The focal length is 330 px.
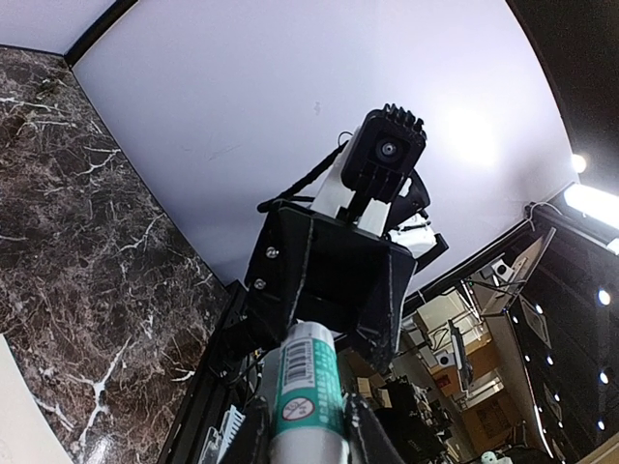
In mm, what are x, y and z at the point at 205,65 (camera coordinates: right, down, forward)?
(-212, -372, 650)

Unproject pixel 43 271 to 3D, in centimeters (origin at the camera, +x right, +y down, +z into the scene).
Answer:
(-32.2, 4.7, 32.6)

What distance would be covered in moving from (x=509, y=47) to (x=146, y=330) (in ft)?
3.093

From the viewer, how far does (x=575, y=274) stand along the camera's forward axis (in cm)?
320.8

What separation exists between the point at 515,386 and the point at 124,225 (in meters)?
5.883

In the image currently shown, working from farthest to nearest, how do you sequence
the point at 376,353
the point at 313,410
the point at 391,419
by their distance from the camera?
the point at 391,419 → the point at 376,353 → the point at 313,410

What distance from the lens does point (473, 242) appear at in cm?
74.3

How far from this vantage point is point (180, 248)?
65.5cm

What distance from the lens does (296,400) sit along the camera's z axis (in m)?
0.088

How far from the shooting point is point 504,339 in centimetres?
447.9

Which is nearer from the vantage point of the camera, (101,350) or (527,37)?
(101,350)

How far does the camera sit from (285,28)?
621 mm

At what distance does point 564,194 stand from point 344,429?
76.0 centimetres

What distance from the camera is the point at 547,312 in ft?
12.790

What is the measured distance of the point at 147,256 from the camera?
1.784 feet

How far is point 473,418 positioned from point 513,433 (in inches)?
100.90

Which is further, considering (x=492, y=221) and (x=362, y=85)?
(x=492, y=221)
